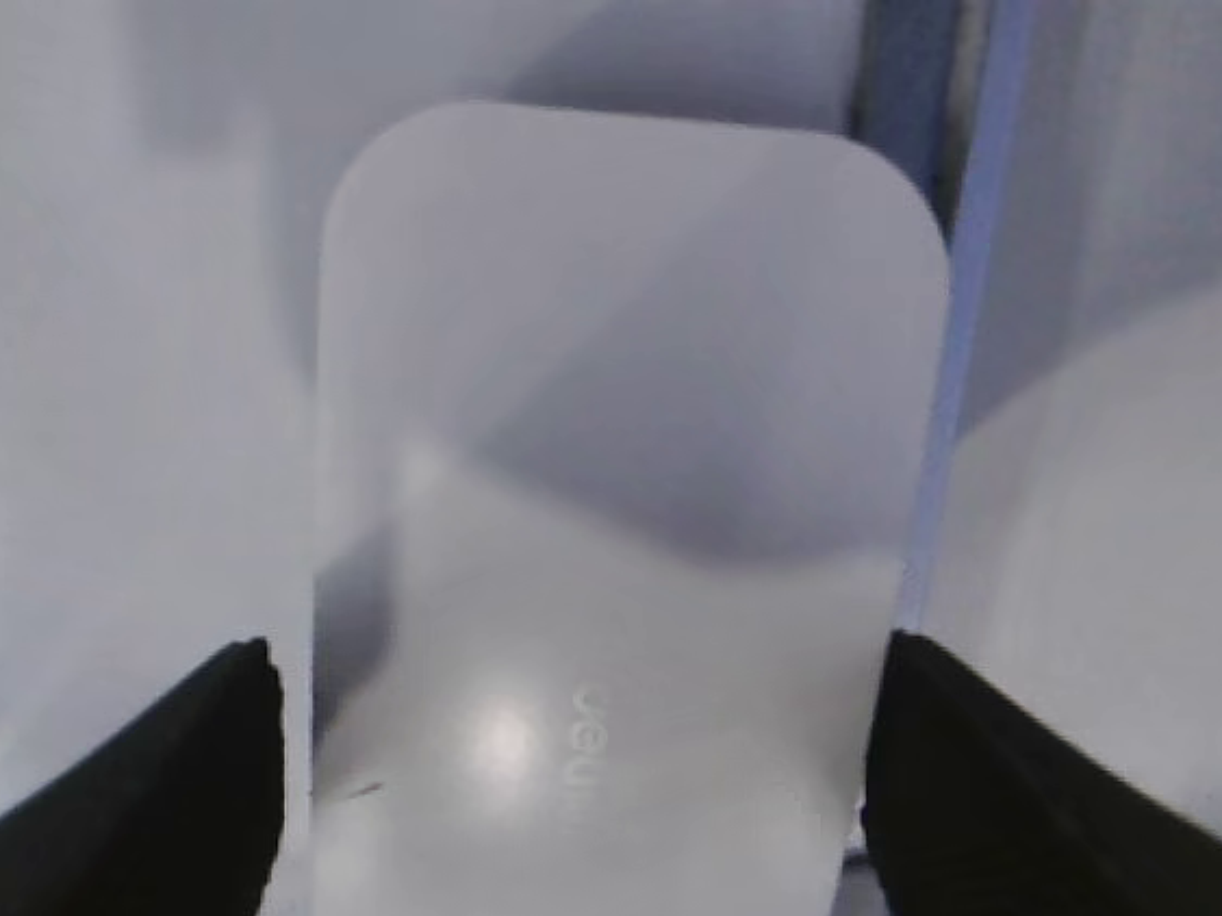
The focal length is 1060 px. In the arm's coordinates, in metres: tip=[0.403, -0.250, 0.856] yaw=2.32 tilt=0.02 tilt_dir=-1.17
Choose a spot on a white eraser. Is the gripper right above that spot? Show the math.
White eraser: at (617, 543)
Where the gripper would land: (568, 704)
Offset right in the picture ≈ 0.005 m
Offset up in the picture ≈ 0.021 m
Picture right, in the arm's axes = (cos(yaw), sin(yaw)) = (cos(2.32), sin(2.32)) = (-0.681, 0.732)
Picture up, in the arm's axes = (-sin(yaw), cos(yaw)) = (-0.732, -0.681)
Move = offset right × picture right + offset up × picture up = 0.005 × (-0.681, 0.732) + 0.021 × (-0.732, -0.681) = (-0.019, -0.011) m
Target = tip + move = (0.403, -0.250) + (-0.019, -0.011) = (0.384, -0.261) m
Length of the move = √((-0.019)² + (-0.011)²) = 0.022 m
Lined up (within 0.02 m)? 0.022 ≥ 0.02, so no
